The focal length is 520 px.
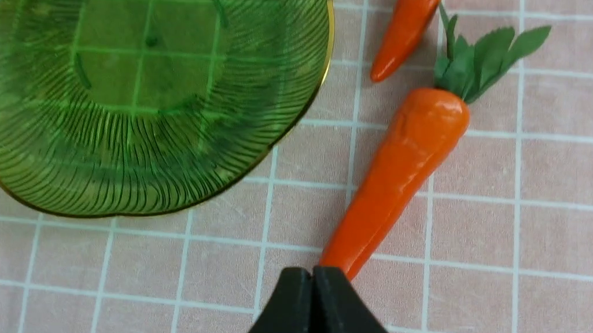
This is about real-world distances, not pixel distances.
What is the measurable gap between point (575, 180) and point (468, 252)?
0.222 ft

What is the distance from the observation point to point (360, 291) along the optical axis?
259 mm

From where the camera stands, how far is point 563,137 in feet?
0.900

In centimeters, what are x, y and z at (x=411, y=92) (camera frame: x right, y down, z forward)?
(5.9, -3.8, 26.8)

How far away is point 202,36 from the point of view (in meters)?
0.287

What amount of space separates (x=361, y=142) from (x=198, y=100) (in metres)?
0.090

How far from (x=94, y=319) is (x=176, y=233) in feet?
0.194

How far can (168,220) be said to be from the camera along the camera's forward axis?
271 millimetres

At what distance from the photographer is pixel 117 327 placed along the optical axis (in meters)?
0.265

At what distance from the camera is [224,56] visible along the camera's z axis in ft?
0.936

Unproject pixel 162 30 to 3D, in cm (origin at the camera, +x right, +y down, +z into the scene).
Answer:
(-7.3, -7.4, 28.7)

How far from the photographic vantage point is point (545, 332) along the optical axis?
26.7 centimetres

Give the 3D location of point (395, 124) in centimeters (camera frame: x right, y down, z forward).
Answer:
(4.9, -2.1, 26.1)

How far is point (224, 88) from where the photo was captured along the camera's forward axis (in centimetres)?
28.3

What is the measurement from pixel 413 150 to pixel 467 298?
0.080 meters

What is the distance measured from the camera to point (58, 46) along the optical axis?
283 mm

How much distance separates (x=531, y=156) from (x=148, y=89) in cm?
20.4

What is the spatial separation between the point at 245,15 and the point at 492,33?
0.131m
